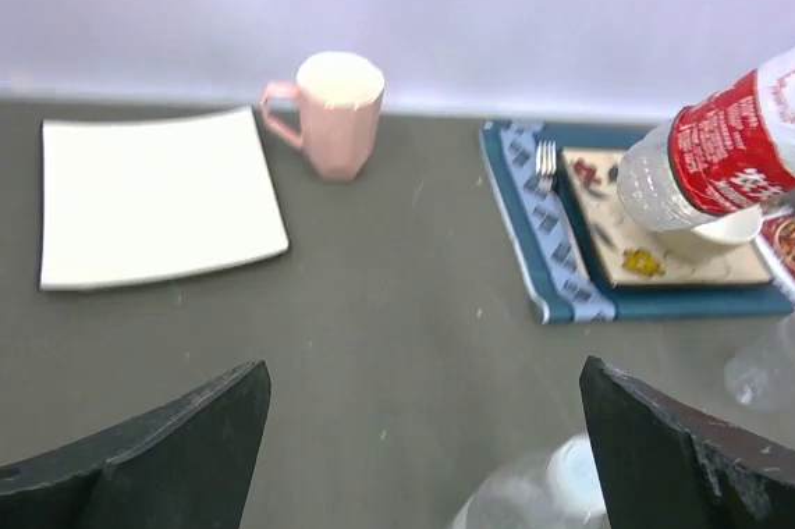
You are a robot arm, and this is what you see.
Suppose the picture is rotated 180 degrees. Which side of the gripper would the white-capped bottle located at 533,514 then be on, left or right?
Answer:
Left.
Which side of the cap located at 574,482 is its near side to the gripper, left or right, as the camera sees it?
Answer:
Left.
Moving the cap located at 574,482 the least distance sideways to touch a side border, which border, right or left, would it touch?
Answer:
Right.
